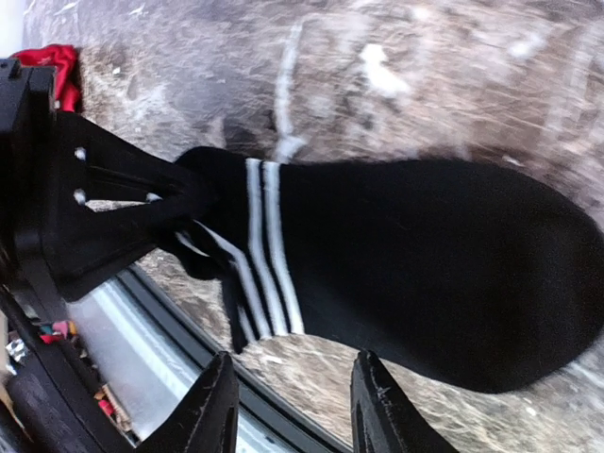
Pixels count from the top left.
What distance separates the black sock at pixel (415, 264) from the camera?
around 0.099 m
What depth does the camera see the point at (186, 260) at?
around 0.125 m
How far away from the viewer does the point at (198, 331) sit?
around 0.202 m
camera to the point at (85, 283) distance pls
around 0.106 m
